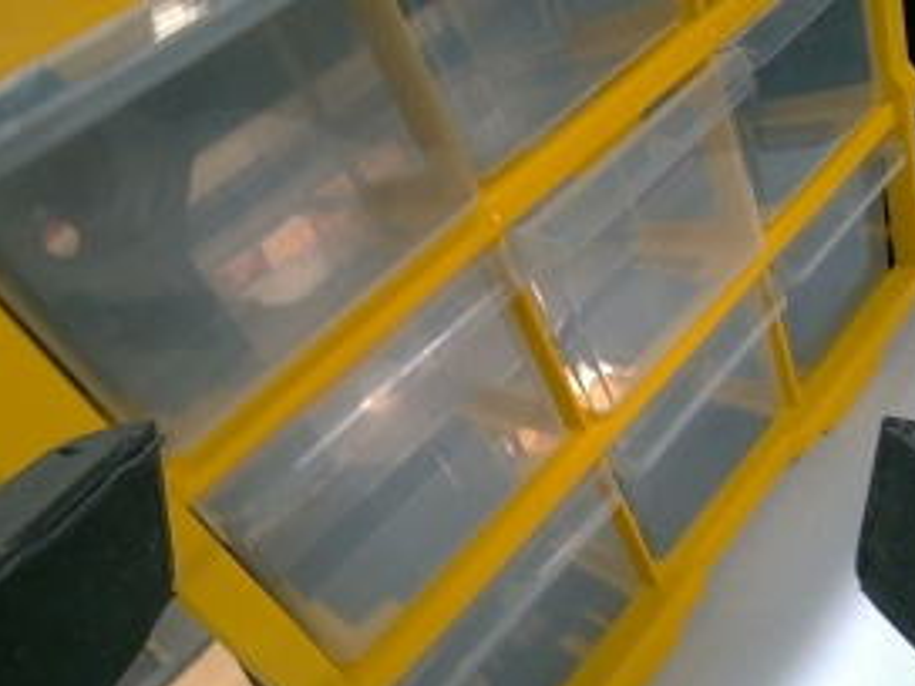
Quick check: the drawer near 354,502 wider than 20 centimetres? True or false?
False

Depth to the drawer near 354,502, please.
21.5 centimetres

